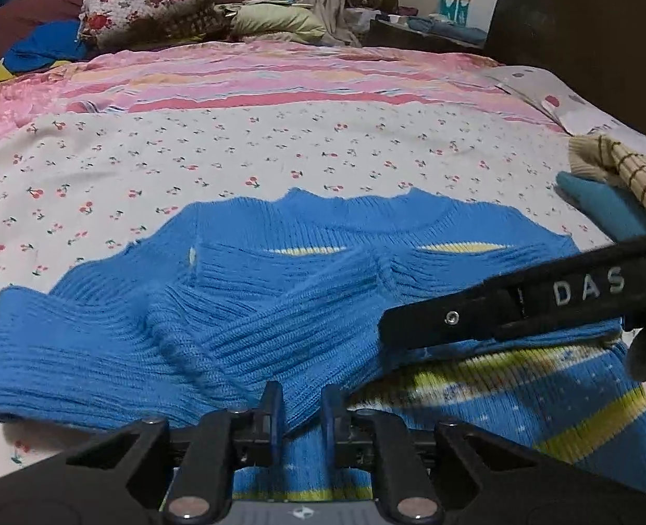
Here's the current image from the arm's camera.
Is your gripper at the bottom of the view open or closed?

It is open, with a gap between its jaws.

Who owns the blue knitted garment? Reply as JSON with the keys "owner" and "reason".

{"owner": null, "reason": "The photo doesn't show who the garment belongs to, so I can't tell."}

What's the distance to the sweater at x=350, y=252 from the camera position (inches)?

9.7 inches

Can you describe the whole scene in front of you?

A blue ribbed sweater with yellow and white stripes lies partly folded on a bed with a white sheet printed with small red motifs. Behind it are a pink striped cover and a pile of cushions and fabrics, and more knitwear sits at the right edge. Black gripper jaws are at the bottom, and another black tool or arm with white lettering reaches in from the right.

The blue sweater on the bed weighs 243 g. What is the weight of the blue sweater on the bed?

243 g

